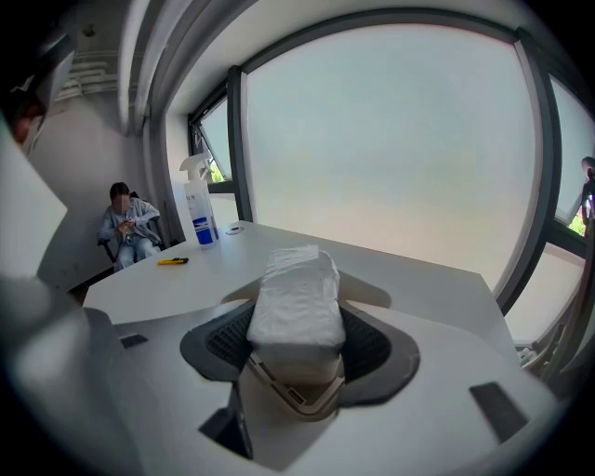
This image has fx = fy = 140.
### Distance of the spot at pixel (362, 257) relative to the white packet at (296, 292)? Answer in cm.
25cm

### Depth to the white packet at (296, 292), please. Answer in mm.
84mm

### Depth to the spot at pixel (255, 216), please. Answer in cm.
103cm

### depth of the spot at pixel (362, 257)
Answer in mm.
287mm

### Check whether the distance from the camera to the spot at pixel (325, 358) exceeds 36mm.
yes

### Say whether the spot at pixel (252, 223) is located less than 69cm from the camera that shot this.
yes

